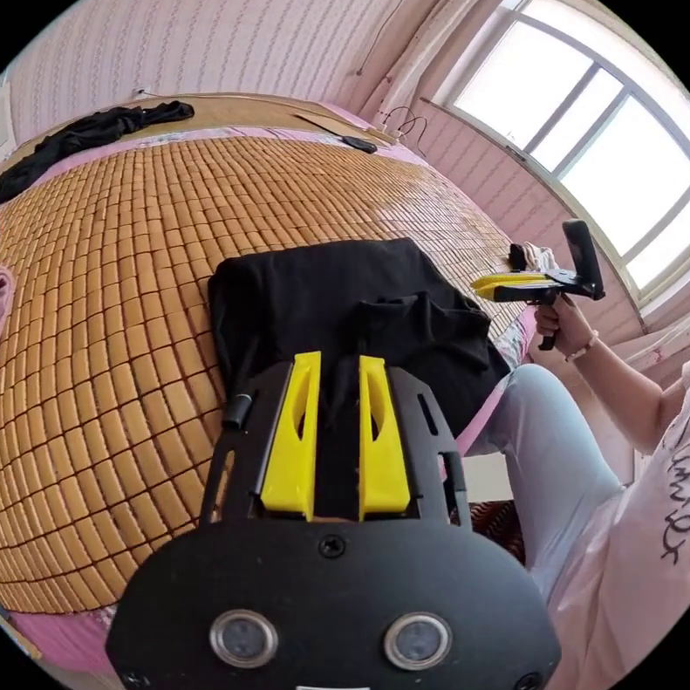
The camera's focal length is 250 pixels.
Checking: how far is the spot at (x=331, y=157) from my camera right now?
29.4 inches.
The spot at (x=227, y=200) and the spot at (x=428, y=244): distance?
20.5 inches.
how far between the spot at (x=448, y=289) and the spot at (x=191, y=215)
20.8 inches.
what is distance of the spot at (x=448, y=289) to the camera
18.9 inches.
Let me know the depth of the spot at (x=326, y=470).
9.5 inches.
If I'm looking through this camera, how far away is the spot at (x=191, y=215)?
14.4 inches.
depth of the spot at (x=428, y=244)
24.9 inches.
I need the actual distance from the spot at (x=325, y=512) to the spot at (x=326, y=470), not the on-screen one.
1.9 inches.
